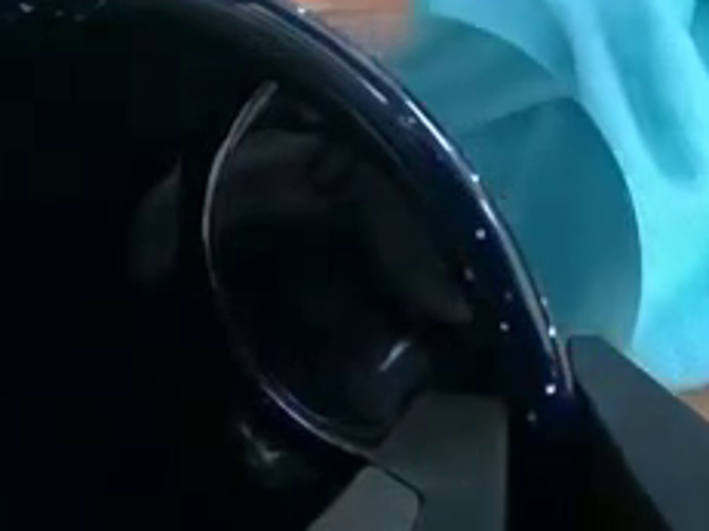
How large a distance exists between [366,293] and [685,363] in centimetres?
10.2

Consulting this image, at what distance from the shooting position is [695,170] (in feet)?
0.74

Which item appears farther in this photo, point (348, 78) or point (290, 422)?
point (290, 422)

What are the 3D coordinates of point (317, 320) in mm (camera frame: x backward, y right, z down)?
(-158, -5, 8)

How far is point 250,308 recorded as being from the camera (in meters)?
0.16

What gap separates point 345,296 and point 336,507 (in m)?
0.09

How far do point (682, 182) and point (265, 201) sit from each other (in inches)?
4.63

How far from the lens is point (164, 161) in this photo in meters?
0.15

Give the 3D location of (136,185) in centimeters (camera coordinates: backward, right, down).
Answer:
(-15.0, -3.2, -1.2)

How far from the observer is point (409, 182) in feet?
0.30

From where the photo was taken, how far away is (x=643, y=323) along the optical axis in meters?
0.23

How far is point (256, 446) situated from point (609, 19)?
0.488 feet

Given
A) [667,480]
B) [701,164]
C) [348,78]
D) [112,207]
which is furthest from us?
[701,164]

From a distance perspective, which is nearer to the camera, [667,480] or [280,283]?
[667,480]

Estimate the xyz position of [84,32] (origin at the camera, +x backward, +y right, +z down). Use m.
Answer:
(-0.123, -0.032, -0.028)

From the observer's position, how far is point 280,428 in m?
0.16

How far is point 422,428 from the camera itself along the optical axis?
0.08 m

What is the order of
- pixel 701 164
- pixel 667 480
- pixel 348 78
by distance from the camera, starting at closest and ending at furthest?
pixel 667 480, pixel 348 78, pixel 701 164

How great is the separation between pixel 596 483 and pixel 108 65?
0.09 m

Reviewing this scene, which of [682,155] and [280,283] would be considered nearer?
[280,283]

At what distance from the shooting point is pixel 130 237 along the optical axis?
6.05 inches

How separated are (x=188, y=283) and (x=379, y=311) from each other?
0.03 meters

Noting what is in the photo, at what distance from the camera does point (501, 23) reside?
28.3 cm
